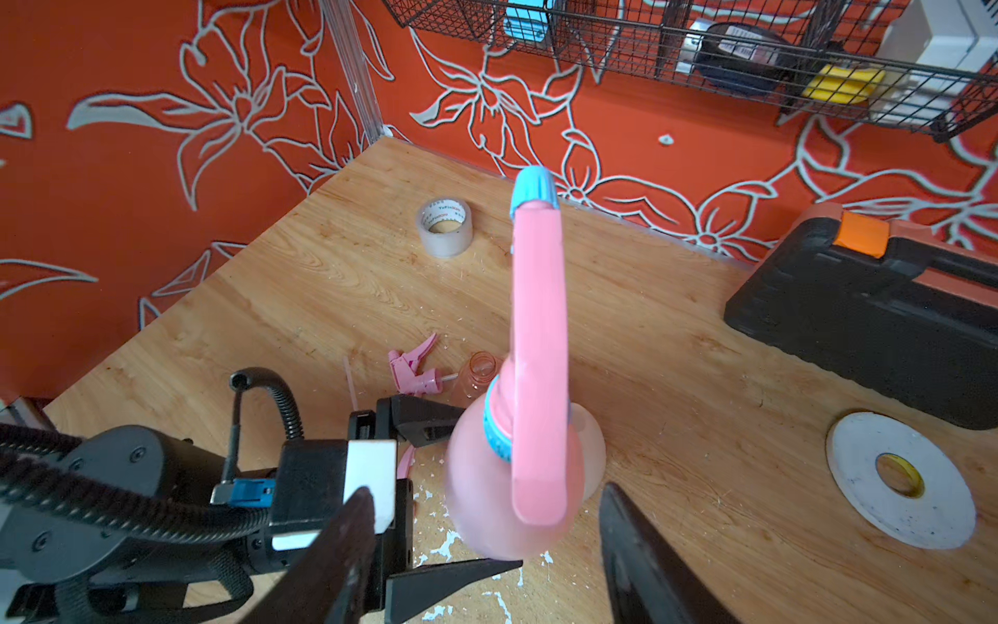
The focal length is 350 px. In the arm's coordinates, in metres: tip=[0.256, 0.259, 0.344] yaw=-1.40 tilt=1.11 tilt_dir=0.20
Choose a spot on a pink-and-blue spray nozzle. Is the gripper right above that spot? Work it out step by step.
Pink-and-blue spray nozzle: pixel (538, 336)
Going straight down, the gripper lands at: (509, 565)
Error right in the image: about 0.014 m
Error up in the image: about 0.032 m
Image right, in the arm's axes = (cos(yaw), sin(yaw)) = (cos(-1.40), sin(-1.40)) = (0.170, -0.985)
Image up, in the arm's axes = (-sin(yaw), cos(yaw)) = (0.985, 0.170)
Move = error right * image right + error up * image up = 0.014 * (0.170, -0.985) + 0.032 * (0.985, 0.170) = (0.034, -0.008) m
Goal = tip + move = (0.256, 0.259) + (0.034, -0.008) = (0.290, 0.251) m
Distance to move = sqrt(0.034^2 + (-0.008)^2) = 0.035 m
Lined up (within 0.02 m)? 0.035 >= 0.02, so no
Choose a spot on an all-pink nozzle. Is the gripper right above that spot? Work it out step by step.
All-pink nozzle: pixel (414, 368)
Going straight down, the gripper lands at: (509, 565)
Error right in the image: about -0.122 m
Error up in the image: about 0.202 m
Image right, in the arm's axes = (cos(yaw), sin(yaw)) = (cos(-1.40), sin(-1.40)) = (0.170, -0.985)
Image up, in the arm's axes = (-sin(yaw), cos(yaw)) = (0.985, 0.170)
Move = error right * image right + error up * image up = -0.122 * (0.170, -0.985) + 0.202 * (0.985, 0.170) = (0.178, 0.155) m
Goal = tip + move = (0.256, 0.259) + (0.178, 0.155) = (0.434, 0.414) m
Distance to move = sqrt(0.178^2 + 0.155^2) = 0.236 m
Lined up (within 0.02 m)? 0.236 >= 0.02, so no
